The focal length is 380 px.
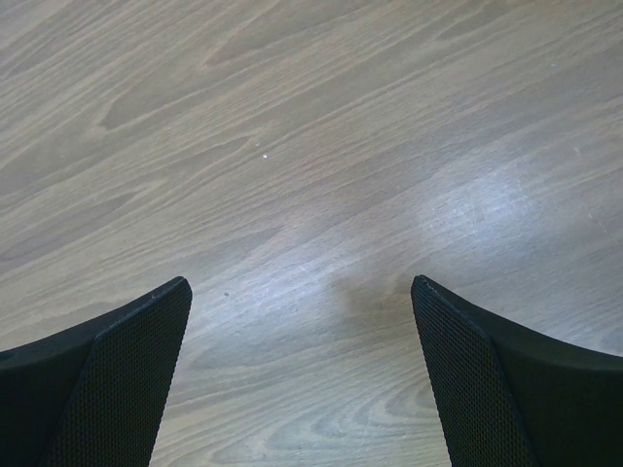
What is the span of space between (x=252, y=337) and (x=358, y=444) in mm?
98

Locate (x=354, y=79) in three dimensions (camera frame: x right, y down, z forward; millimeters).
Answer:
(28, -108, 264)

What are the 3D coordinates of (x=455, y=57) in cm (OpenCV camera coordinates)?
(9.2, -11.5, 24.6)

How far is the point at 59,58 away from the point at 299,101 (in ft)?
0.781

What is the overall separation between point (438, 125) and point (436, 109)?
1.1cm

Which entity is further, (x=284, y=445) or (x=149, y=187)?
(x=149, y=187)

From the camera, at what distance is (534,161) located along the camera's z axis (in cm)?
22.8

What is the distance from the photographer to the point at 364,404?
0.797 feet

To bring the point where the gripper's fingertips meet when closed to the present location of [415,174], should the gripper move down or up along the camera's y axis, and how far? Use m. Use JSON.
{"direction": "up", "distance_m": 0.059}

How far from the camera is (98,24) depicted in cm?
33.2

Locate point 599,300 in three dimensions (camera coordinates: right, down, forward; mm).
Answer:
(160, 36, 212)

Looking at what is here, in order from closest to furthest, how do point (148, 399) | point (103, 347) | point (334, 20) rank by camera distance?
point (103, 347) < point (148, 399) < point (334, 20)

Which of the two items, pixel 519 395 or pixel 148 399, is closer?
pixel 519 395

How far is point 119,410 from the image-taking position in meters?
0.096

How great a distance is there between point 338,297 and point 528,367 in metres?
0.187

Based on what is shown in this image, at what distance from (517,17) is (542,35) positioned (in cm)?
1.9

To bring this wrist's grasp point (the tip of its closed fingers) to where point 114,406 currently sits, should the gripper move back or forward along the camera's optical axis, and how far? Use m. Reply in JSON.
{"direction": "back", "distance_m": 0.056}

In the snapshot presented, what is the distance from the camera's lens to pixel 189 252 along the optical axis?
0.287 metres

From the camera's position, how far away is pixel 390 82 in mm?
257

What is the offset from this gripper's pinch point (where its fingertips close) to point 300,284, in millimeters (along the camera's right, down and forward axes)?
(-3, 14, 112)

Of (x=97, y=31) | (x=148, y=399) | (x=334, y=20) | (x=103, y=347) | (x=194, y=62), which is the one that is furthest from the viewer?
(x=97, y=31)

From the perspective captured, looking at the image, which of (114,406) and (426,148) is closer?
(114,406)

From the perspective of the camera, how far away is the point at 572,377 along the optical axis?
5.6 centimetres

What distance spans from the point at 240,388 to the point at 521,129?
9.84 inches

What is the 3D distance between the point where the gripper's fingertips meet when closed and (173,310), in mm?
46

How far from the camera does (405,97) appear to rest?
0.830 ft

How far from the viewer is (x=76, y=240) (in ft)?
1.043
